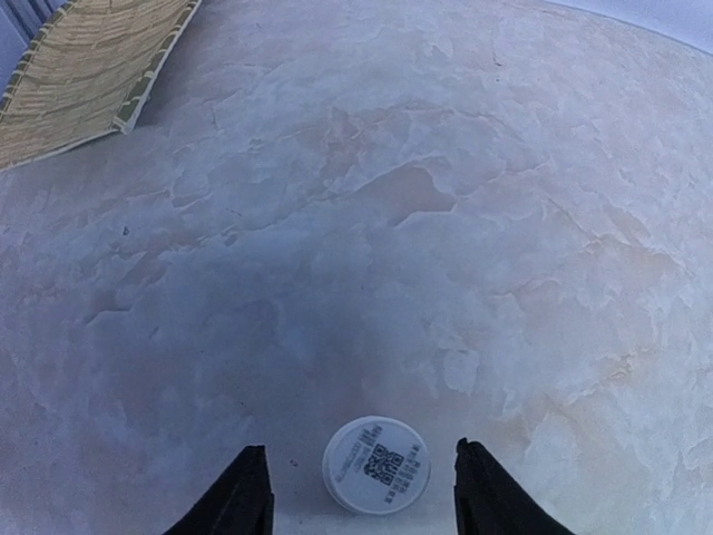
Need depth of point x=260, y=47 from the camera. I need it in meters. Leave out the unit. 0.216
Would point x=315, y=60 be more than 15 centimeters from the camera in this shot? yes
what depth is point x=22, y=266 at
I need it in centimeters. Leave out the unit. 16.6
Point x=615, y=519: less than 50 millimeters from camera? no
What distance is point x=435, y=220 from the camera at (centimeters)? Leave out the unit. 16.6
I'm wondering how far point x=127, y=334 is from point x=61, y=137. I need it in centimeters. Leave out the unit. 12.3
